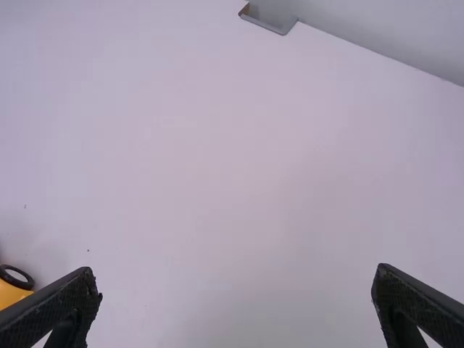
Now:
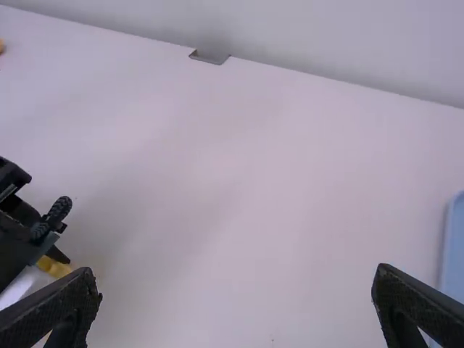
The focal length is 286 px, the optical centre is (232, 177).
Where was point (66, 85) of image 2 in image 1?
[66, 47]
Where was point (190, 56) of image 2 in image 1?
[241, 14]
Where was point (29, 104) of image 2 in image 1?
[15, 74]
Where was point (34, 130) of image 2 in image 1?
[25, 123]
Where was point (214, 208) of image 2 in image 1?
[284, 294]
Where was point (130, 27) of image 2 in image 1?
out of view
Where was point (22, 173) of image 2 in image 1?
moved
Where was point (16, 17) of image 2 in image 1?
out of view
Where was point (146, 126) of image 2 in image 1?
[182, 135]
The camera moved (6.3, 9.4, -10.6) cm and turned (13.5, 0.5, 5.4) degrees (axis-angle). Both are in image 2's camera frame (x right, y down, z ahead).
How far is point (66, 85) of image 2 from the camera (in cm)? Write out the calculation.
In image 1: (66, 47)
Lens distortion: small
Corrected for the turn = (66, 47) rotated by (-13.5, -0.5, -5.4) degrees = (66, 136)
Shift in y = 136 - 85 = 51 px
Pixels from centre = 136 - 177 = -41 px
Depth = (focal length × move down - pixels from centre × move ahead) / shift = (286 × 9.4 - (-41) × (-10.6)) / 51 = (2688.4 - 434.6) / 51 = 2253.8 / 51 = 44.2 cm
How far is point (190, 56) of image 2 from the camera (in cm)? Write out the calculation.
In image 1: (241, 14)
Lens distortion: small
Corrected for the turn = (241, 14) rotated by (-13.5, -0.5, -5.4) degrees = (227, 94)
Shift in y = 94 - 56 = 38 px
Pixels from centre = 94 - 177 = -83 px
Depth = (focal length × move down - pixels from centre × move ahead) / shift = (286 × 9.4 - (-83) × (-10.6)) / 38 = (2688.4 - 879.8) / 38 = 1808.6 / 38 = 47.6 cm
